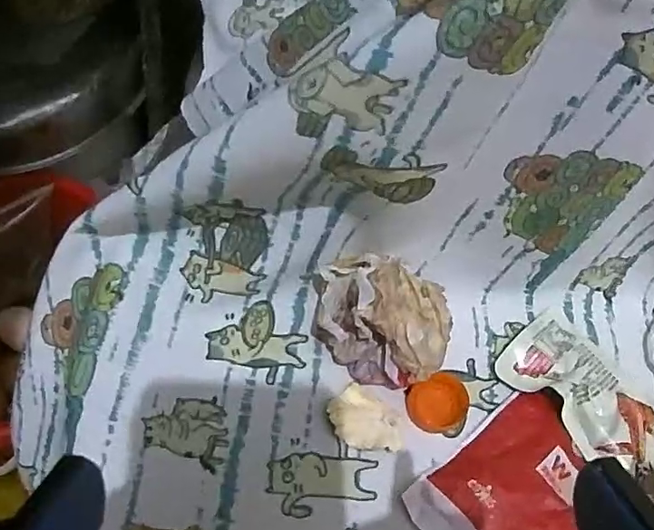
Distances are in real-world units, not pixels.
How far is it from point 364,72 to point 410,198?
0.263ft

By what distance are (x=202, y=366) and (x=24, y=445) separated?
0.126 metres

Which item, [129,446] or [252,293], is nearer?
[129,446]

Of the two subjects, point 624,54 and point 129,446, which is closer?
point 624,54

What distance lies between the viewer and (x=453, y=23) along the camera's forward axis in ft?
0.546

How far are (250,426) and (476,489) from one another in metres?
0.114

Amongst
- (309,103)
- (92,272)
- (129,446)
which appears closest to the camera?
(309,103)

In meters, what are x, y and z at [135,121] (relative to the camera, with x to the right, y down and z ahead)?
(-0.183, -0.139, 0.499)

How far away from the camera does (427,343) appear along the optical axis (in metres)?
0.251

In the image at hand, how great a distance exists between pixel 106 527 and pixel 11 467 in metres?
0.180

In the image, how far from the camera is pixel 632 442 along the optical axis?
10.45 inches

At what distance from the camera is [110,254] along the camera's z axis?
275 mm

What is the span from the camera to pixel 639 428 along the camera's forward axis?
27.2cm

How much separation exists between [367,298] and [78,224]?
0.150 m

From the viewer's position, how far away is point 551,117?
0.216 meters

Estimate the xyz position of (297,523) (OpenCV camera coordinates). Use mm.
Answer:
(-14, 117, 232)

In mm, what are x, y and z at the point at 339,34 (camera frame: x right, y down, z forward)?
(4, -87, 196)

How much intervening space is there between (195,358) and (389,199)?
0.125 metres

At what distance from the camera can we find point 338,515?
237mm

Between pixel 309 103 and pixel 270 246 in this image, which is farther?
pixel 270 246

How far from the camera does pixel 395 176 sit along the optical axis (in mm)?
229

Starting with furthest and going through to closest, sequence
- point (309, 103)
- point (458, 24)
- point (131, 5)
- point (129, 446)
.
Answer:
point (131, 5), point (129, 446), point (309, 103), point (458, 24)

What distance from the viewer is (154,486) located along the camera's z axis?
9.13 inches
